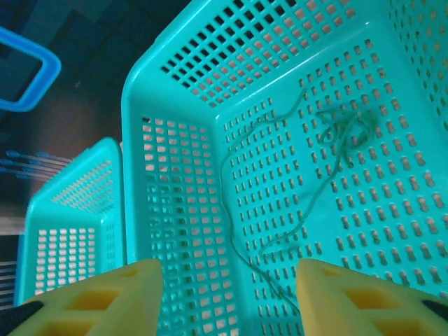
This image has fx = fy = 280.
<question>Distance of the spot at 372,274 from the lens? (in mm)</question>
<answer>199</answer>
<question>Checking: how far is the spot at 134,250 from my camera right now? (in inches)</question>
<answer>8.8</answer>
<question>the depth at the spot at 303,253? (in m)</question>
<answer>0.236</answer>
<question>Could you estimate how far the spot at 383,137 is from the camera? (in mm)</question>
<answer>208</answer>
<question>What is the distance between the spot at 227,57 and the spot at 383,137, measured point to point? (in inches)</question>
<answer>6.1</answer>
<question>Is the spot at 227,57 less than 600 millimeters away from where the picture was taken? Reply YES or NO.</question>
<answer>YES</answer>
